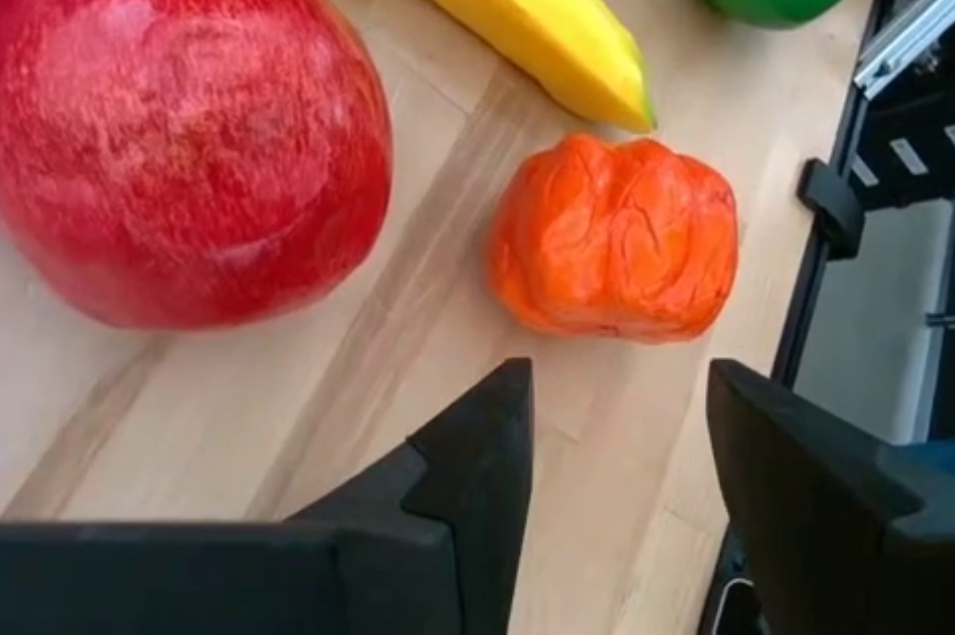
Which edge of the photo, right or left, is the red apple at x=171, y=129 farther from?
Answer:
Right
Wiping the photo from its left edge toward its right edge, which gets reached sooner, the orange pepper at x=614, y=236 or the red apple?
Answer:
The red apple
